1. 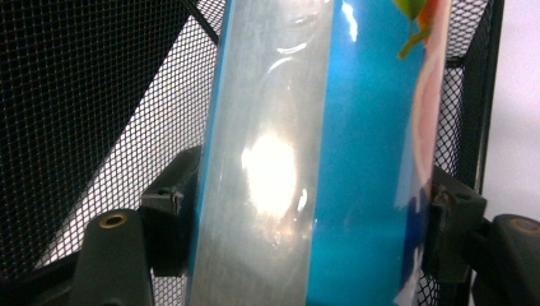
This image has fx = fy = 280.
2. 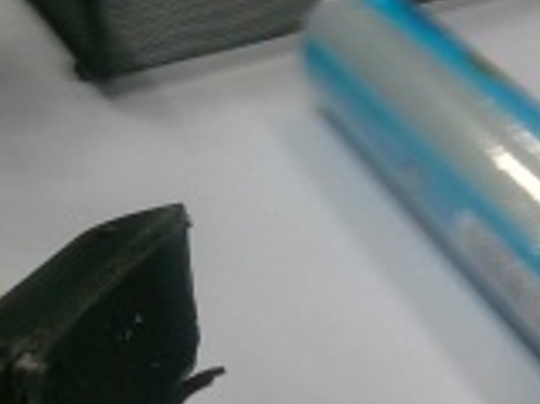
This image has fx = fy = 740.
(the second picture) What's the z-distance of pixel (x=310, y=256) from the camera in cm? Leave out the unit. 27.3
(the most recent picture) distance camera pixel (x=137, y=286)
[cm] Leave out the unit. 8.0
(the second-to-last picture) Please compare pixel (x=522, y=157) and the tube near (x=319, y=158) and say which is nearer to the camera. tube near (x=319, y=158)
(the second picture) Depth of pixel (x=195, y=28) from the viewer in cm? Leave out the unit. 34.7
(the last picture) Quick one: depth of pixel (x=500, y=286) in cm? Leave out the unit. 22.4
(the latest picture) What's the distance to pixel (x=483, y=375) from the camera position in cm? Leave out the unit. 22.9
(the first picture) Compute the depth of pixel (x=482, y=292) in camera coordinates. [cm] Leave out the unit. 6.4
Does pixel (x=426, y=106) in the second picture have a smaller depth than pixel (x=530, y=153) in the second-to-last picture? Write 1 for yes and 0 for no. 0
